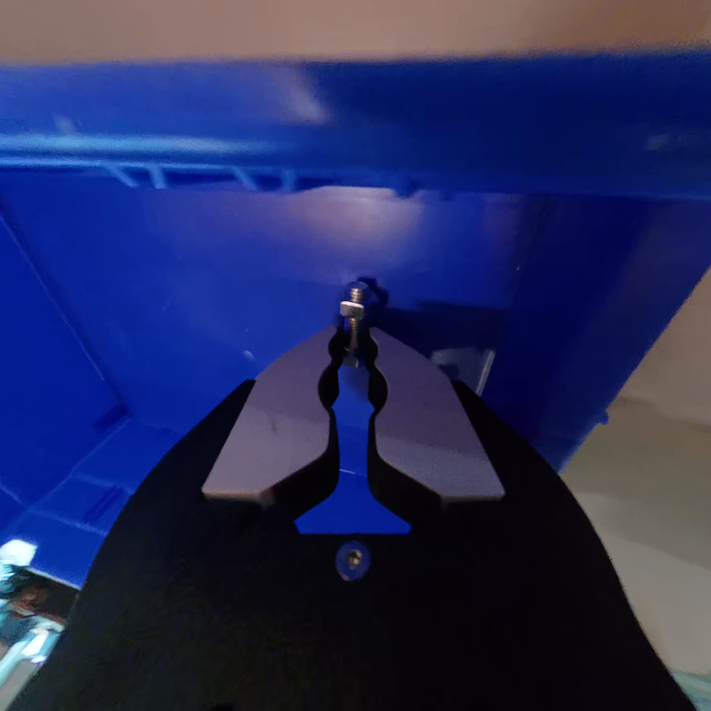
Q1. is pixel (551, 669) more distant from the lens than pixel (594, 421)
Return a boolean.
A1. false

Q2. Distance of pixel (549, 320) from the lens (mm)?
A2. 91 mm

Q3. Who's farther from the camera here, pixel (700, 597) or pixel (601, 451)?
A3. pixel (700, 597)

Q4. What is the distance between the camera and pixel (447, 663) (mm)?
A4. 39 mm

